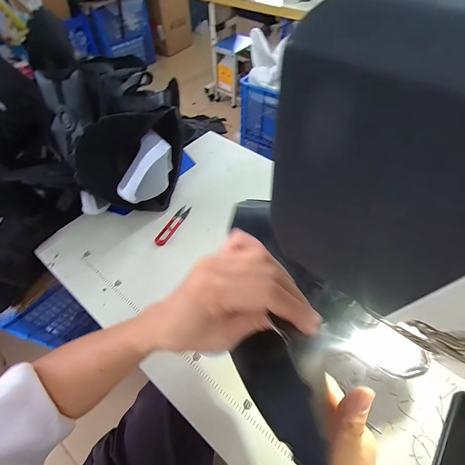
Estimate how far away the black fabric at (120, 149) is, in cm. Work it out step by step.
Edges: (74, 160), (181, 160)
Real size: about 22.0 cm
Apparent size = 181 - 74 = 107 px
Focal length: about 250 px
Depth = focal length * real size / apparent size = 250 * 22.0 / 107 = 51.4 cm
